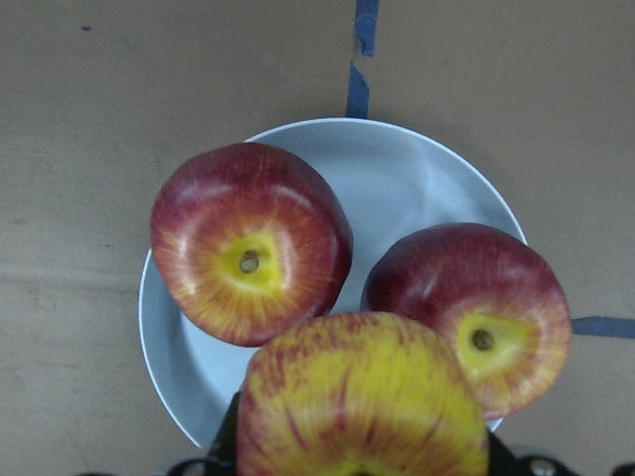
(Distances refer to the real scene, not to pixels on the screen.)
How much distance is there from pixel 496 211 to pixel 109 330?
7.75 inches

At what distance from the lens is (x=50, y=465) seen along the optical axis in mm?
269

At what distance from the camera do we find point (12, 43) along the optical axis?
0.230 m

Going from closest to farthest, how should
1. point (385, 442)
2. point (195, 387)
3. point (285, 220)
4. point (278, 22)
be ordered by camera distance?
point (385, 442) < point (285, 220) < point (278, 22) < point (195, 387)

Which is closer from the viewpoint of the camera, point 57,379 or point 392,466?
point 392,466

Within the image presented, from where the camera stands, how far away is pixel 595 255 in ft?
0.826

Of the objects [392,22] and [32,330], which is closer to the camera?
[392,22]

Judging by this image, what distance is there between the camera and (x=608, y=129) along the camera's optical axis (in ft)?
0.790

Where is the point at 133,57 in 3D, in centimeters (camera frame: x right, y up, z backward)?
(-8.5, 8.4, -23.2)

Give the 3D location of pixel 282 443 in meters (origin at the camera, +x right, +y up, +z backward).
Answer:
(-0.007, -0.043, -0.105)

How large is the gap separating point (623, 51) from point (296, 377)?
22.3cm

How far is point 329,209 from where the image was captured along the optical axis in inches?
7.11

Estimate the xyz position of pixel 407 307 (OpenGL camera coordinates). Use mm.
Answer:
(33, -25, -185)

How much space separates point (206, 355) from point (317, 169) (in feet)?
0.356

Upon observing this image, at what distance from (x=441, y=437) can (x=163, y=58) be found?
0.203 m

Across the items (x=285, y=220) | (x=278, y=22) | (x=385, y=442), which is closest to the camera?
(x=385, y=442)

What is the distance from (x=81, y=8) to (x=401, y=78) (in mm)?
150

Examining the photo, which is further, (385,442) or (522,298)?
(522,298)

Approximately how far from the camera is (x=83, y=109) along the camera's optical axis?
0.774ft

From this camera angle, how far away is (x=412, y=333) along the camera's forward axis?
122 millimetres

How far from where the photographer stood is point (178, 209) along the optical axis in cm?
17.5

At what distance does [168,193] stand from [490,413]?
141 mm

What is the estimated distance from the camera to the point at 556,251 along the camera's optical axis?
9.88 inches
